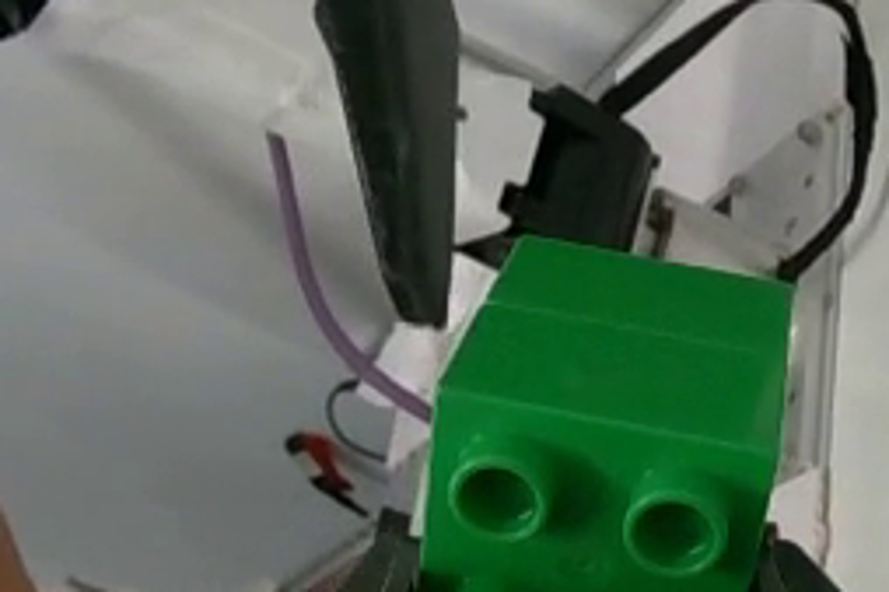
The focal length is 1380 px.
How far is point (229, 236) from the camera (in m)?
1.371
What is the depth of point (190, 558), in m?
2.004
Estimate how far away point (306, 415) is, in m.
1.677
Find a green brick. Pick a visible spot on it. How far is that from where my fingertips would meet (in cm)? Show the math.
Where the fingertips would meet: pixel (587, 568), depth ≈ 14.9 cm
Green brick: pixel (607, 418), depth ≈ 12.3 cm
Forward = object depth - fingertip depth = 12.3 - 14.9 = -2.6 cm
Right of the fingertips ≈ 0.2 cm
Down from the fingertips ≈ -1.7 cm
Total distance = √(forward² + right² + down²) = √((-2.6)² + 0.2² + (-1.7)²) = 3.1 cm
